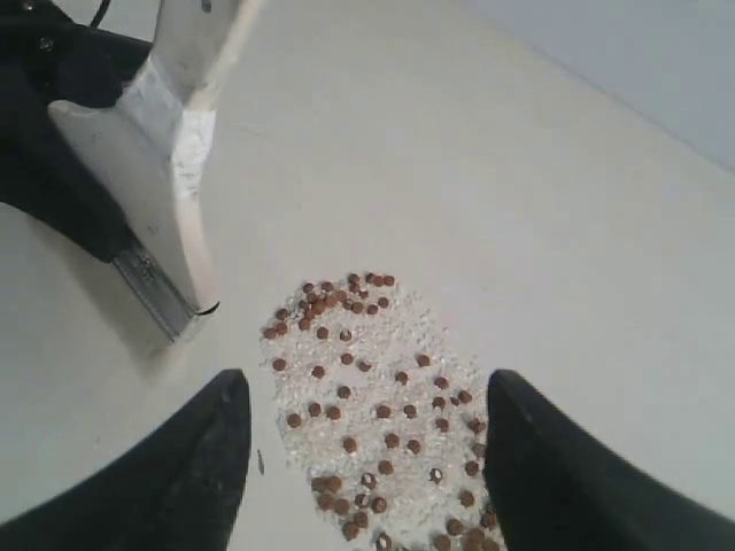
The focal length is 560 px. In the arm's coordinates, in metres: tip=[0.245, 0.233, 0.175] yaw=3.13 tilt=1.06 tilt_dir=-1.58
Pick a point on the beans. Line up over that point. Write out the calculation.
Beans: at (384, 410)
Spot straight below the gripper: below the picture
Offset right in the picture ≈ 0.015 m
Offset up in the picture ≈ 0.093 m
Picture right, in the arm's axes = (cos(yaw), sin(yaw)) = (cos(3.13), sin(3.13)) = (-1.000, 0.012)
Picture up, in the arm's axes = (-sin(yaw), cos(yaw)) = (-0.012, -1.000)
Move = offset right · picture right + offset up · picture up = 0.015 · (-1.000, 0.012) + 0.093 · (-0.012, -1.000) = (-0.016, -0.093) m
New position = tip + move = (0.245, 0.233) + (-0.016, -0.093) = (0.229, 0.140) m
Length of the move = √((-0.016)² + (-0.093)²) = 0.094 m
Already lined up (within 0.02 m)? 0.094 ≥ 0.02, so no
